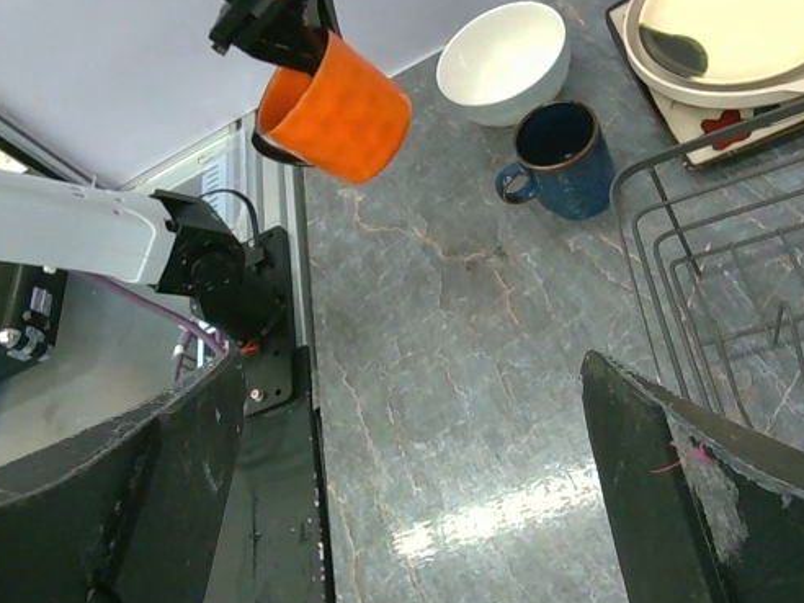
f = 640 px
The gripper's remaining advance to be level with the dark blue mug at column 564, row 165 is 27 cm.
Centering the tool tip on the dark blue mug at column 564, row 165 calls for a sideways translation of 10 cm to the right.
